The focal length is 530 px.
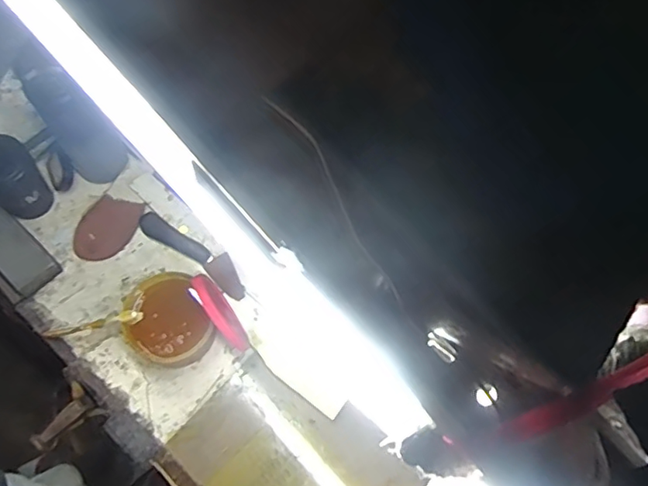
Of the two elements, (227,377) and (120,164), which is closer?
(227,377)

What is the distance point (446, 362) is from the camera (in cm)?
18.8

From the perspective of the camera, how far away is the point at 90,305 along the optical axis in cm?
81.0

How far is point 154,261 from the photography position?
2.758 feet

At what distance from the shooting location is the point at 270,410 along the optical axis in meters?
0.756

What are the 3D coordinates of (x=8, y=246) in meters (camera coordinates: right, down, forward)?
(-0.473, 0.005, 0.807)

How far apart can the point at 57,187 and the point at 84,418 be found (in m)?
0.368

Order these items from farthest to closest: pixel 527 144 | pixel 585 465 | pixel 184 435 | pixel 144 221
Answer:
pixel 144 221
pixel 184 435
pixel 527 144
pixel 585 465

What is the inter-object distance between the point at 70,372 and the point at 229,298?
0.801 feet

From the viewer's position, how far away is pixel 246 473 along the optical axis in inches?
28.55

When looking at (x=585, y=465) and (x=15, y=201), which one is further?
(x=15, y=201)

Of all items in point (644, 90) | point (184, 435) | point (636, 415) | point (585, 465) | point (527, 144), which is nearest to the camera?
point (585, 465)

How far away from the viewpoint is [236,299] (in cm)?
82.2

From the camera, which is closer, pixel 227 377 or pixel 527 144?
pixel 527 144

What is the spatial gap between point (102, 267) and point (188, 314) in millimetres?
192

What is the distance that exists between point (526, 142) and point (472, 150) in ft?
0.158

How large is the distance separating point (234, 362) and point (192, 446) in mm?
124

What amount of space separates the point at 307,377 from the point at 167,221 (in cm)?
33.5

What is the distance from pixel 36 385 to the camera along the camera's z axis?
1.476 meters

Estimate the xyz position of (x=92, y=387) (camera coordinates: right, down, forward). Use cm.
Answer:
(-32.9, 20.5, 76.5)

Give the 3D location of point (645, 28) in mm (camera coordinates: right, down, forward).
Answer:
(258, -172, 422)

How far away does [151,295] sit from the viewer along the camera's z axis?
746 mm

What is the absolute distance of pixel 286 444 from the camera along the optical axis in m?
0.739
